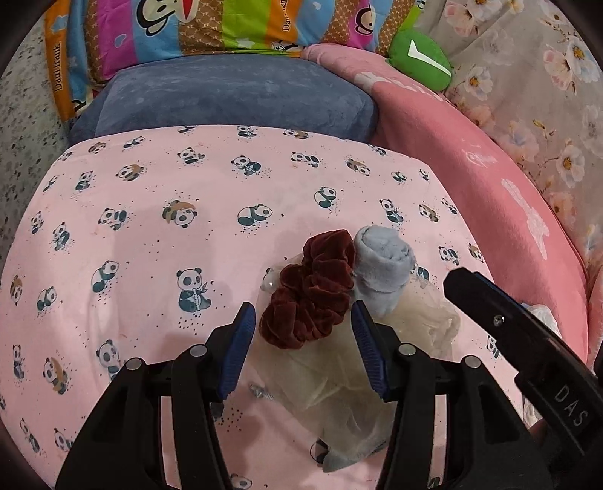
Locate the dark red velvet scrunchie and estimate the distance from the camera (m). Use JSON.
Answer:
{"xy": [308, 290], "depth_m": 0.137}

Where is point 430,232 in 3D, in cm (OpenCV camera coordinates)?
(16.5, -1.6, 26.7)

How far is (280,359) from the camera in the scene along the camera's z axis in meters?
0.146

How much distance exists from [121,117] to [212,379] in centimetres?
45.4

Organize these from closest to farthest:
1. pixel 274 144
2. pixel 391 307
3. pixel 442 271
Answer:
pixel 391 307
pixel 442 271
pixel 274 144

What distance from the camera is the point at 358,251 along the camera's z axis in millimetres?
149

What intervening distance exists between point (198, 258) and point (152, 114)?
32.8cm

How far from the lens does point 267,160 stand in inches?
10.13

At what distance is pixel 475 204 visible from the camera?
0.403 meters

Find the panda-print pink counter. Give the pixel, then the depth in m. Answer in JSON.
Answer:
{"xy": [150, 226], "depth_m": 0.179}

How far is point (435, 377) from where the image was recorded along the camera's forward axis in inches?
2.49

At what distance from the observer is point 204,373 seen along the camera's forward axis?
2.65 inches

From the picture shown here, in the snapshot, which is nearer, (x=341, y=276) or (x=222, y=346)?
(x=222, y=346)

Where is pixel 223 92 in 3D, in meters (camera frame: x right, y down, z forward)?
(-0.154, -0.298, 0.364)

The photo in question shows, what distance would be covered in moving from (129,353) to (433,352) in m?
0.248

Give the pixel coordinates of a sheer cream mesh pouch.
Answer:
(339,373)

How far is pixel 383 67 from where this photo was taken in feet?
2.256

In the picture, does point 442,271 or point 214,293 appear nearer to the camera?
point 214,293

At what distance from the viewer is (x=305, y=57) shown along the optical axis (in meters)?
0.683

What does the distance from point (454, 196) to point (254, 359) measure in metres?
0.525
